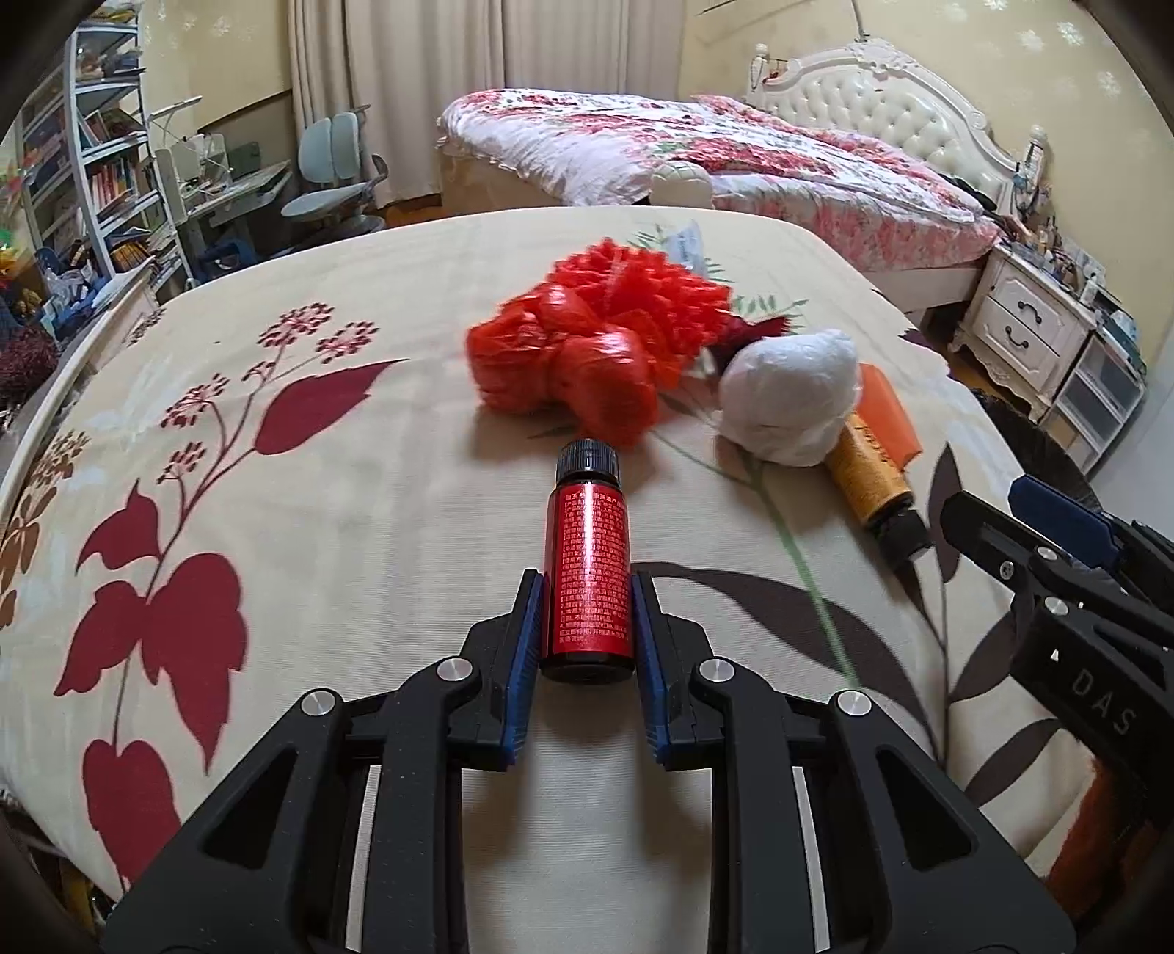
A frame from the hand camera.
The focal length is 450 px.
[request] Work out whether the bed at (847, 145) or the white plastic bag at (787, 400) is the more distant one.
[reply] bed
